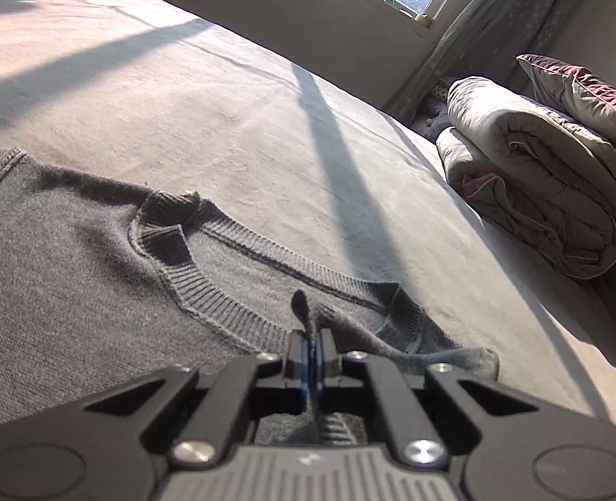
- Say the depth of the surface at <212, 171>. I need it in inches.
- Approx. 11.9 in
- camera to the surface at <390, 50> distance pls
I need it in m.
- Approx. 1.955 m
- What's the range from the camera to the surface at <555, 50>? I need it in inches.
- Approx. 67.1 in
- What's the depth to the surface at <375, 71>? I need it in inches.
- Approx. 79.4 in
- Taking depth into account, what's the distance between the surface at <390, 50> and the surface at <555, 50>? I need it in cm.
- Approx. 99.3 cm
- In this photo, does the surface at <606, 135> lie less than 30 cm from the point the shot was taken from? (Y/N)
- N
